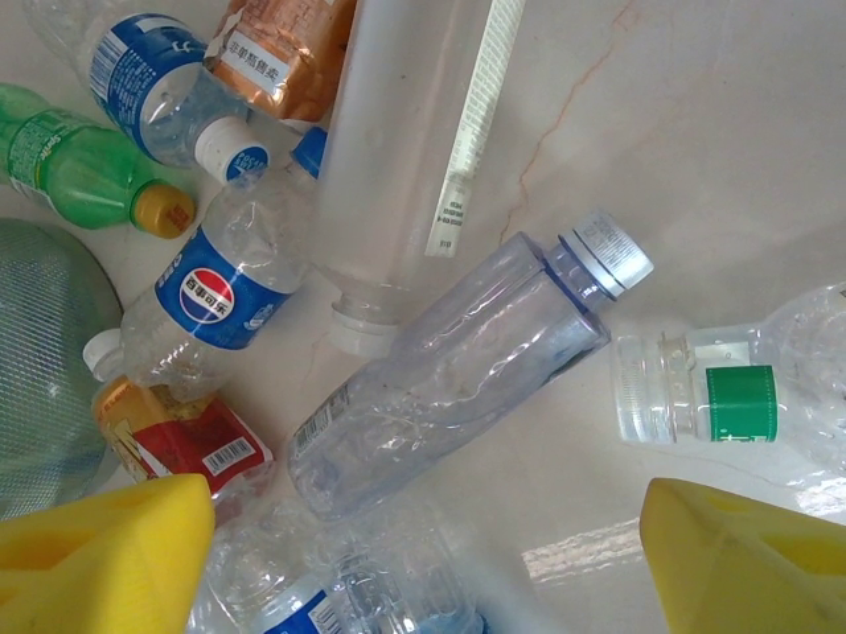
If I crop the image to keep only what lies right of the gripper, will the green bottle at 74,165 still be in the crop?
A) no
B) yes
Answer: A)
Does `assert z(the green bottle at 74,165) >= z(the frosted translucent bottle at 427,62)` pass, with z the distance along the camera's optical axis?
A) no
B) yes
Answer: B)
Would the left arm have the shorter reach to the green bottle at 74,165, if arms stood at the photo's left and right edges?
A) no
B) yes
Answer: B)
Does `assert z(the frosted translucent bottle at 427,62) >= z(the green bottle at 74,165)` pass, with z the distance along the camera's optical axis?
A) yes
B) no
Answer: B)
